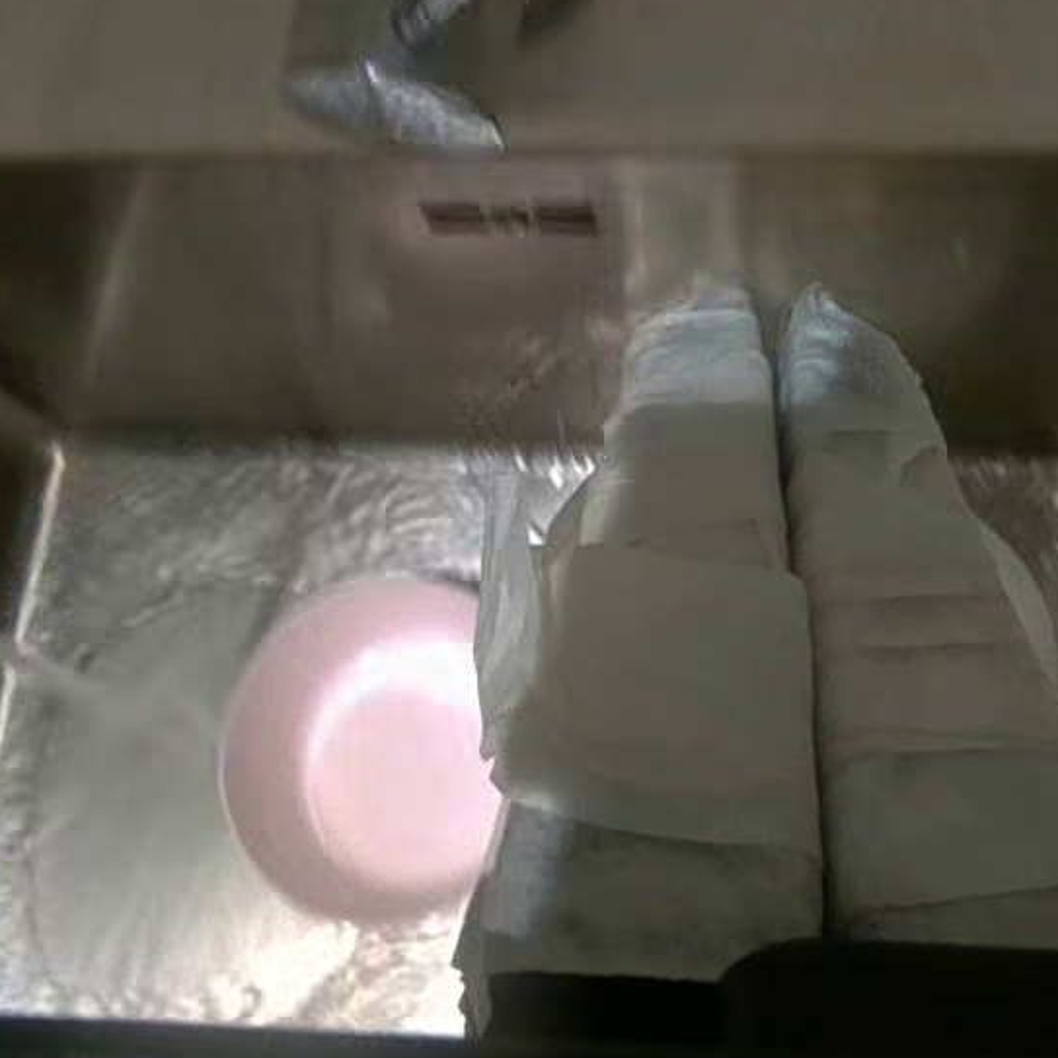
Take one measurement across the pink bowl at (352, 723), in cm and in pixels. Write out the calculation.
True size: about 12.0 cm
Opposite edges: (340, 585), (370, 925)
Apparent size = sqrt((370 - 340)^2 + (925 - 585)^2) = 341 px
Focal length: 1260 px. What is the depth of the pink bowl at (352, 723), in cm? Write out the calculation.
Depth = focal length * true size / apparent size = 1260 * 12.0 / 341 = 44.3 cm
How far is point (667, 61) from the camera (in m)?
0.33
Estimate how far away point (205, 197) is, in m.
0.36
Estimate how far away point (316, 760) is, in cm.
47.1
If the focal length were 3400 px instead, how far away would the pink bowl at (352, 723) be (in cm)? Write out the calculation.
Depth = focal length * true size / apparent size = 3400 * 12.0 / 341 = 119.6 cm
